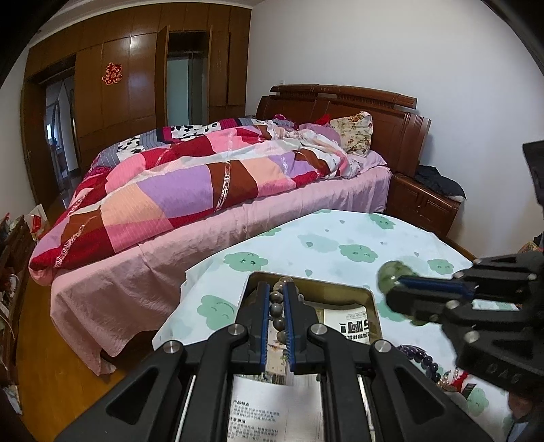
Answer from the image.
[request] Depth-wise, which is further back, the point at x=385, y=227 or the point at x=418, y=312? Use a full sentence.
[reply] Between the point at x=385, y=227 and the point at x=418, y=312, the one lying at greater depth is the point at x=385, y=227.
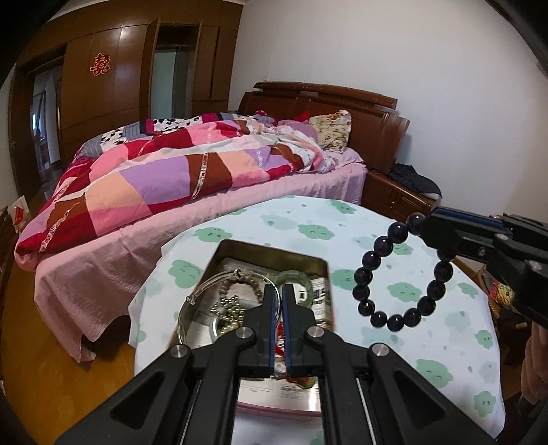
[request] Depth-wise, which is further back, the point at x=227, y=63 or the point at x=244, y=404? Use a full sentence.
[reply] Between the point at x=227, y=63 and the point at x=244, y=404, the one lying at greater depth is the point at x=227, y=63.
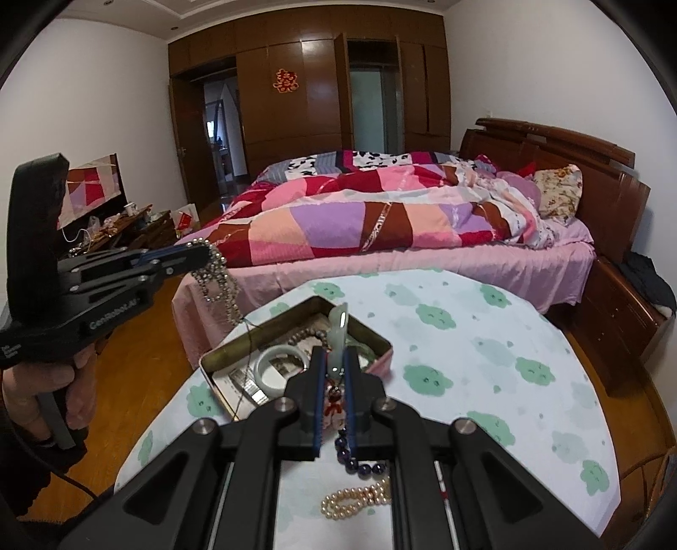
[request] Depth-wise, which is further back, the point at x=406, y=159 or the point at x=280, y=328? Use a full sentence.
[reply] Between the point at x=406, y=159 and the point at x=280, y=328, the one lying at greater depth is the point at x=406, y=159.
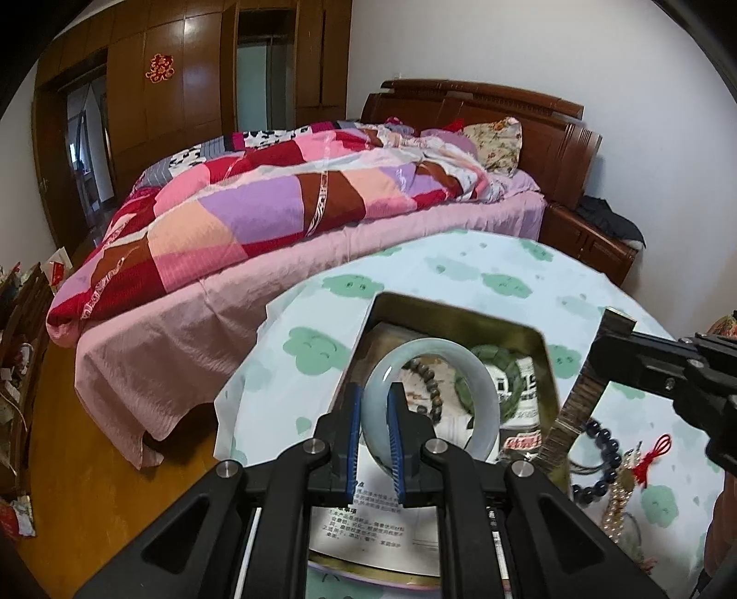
[request] Depth-wise, which is further back, the point at x=583, y=461 or the point at x=132, y=285? Use a full sentence.
[reply] Between the point at x=583, y=461 and the point at x=132, y=285, the one lying at greater depth is the point at x=132, y=285.
